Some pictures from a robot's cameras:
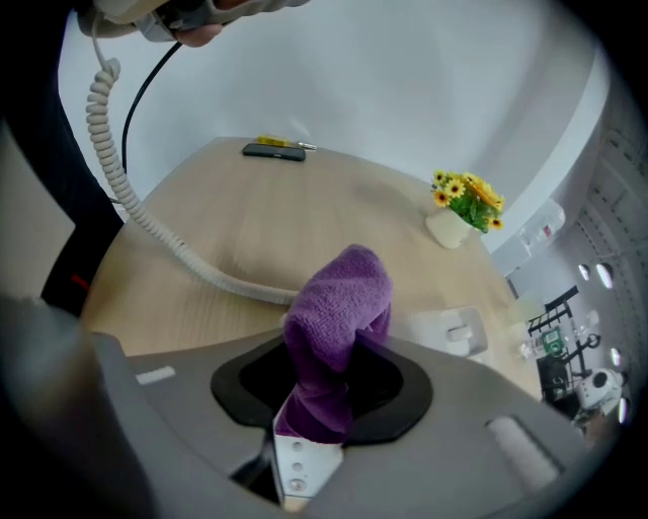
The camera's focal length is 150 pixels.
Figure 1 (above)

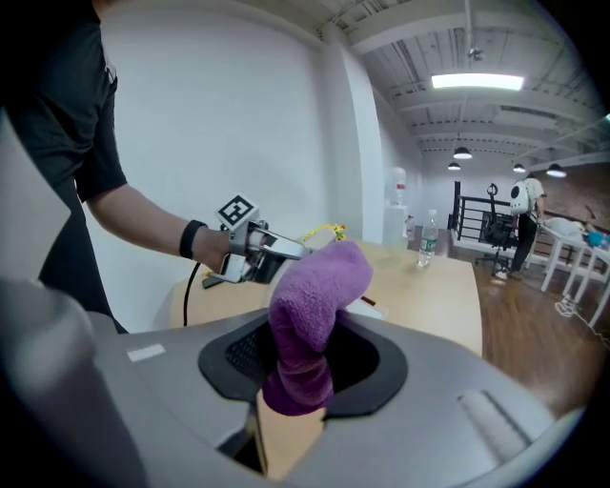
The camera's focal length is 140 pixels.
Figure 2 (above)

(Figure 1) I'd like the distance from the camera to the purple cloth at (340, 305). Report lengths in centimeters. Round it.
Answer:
8 cm
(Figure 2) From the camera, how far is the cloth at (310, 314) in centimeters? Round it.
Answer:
7 cm
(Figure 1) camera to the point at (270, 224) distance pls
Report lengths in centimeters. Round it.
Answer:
21 cm
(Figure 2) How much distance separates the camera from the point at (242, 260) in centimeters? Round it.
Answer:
23 cm
